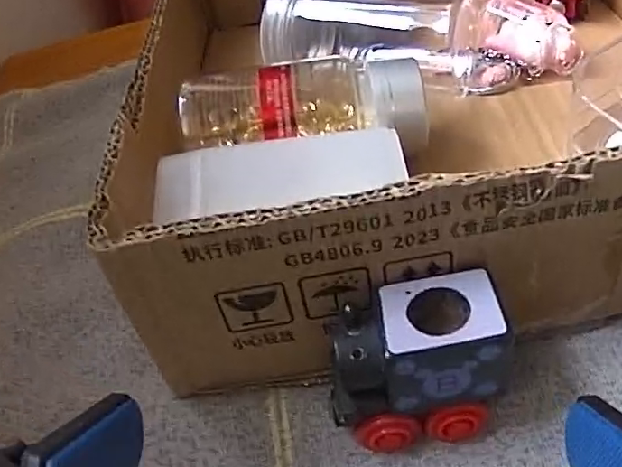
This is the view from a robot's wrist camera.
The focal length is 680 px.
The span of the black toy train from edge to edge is 0.05 m.
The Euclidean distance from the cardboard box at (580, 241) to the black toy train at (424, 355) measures 0.06 m.
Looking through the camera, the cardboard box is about 0.19 m away.
